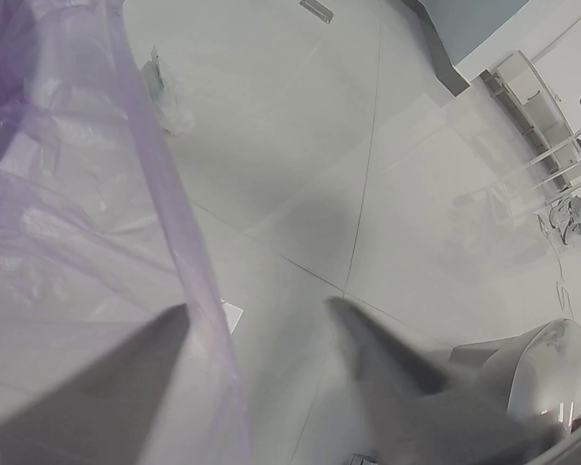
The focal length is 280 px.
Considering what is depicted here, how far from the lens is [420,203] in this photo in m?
0.602

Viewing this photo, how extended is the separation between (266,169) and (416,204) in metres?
0.362

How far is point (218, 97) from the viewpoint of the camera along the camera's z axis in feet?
1.296

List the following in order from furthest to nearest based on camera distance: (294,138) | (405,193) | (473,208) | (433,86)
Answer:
1. (433,86)
2. (473,208)
3. (405,193)
4. (294,138)

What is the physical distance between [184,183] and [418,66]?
1.081 metres

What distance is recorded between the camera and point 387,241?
1.651ft

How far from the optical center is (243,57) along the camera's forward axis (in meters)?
0.453

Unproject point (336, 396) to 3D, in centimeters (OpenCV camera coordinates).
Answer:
(6.2, 21.6, 35.6)

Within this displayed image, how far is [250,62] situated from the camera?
45.8 cm

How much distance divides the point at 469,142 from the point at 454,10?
2.884 ft

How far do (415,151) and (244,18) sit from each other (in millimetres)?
534

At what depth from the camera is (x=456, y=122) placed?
3.063ft

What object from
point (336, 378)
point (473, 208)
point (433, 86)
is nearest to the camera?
point (336, 378)

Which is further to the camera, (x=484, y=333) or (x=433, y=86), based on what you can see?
(x=433, y=86)

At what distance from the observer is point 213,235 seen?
13.11 inches

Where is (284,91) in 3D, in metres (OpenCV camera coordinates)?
(-0.007, -0.264, 0.483)

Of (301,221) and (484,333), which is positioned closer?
(301,221)

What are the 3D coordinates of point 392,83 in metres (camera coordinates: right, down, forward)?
(0.330, -0.439, 0.756)

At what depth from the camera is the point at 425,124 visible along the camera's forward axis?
76.9 cm

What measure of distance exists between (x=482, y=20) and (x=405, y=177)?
3.337 ft

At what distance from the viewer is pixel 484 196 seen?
82.8 cm

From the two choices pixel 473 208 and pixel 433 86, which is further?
pixel 433 86

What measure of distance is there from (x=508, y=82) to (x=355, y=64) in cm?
171.0
